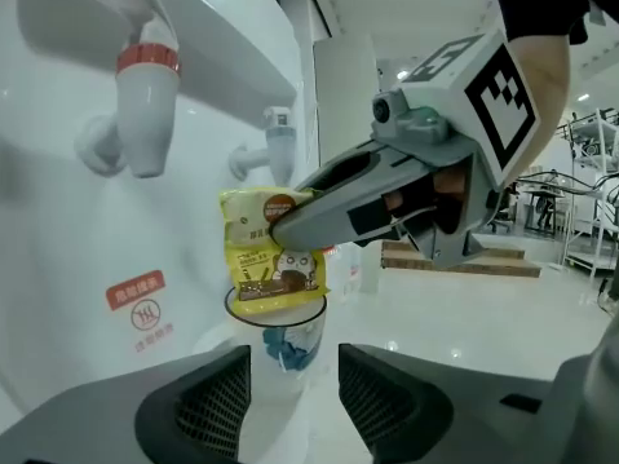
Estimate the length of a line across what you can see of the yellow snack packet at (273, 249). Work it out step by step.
Physical size ≈ 9.5 cm
Opposite edges: (266, 187), (281, 308)
Size in pixels = sqrt((281 - 266)^2 + (308 - 187)^2) = 122 px
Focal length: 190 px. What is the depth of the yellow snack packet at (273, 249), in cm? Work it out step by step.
Distance = focal length * physical size / size in pixels = 190 * 9.5 / 122 = 14.8 cm
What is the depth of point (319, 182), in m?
0.17
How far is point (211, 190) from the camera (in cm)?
15.1
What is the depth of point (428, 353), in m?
0.83
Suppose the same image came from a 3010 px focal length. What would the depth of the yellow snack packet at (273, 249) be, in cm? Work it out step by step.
Distance = focal length * physical size / size in pixels = 3010 * 9.5 / 122 = 234.4 cm
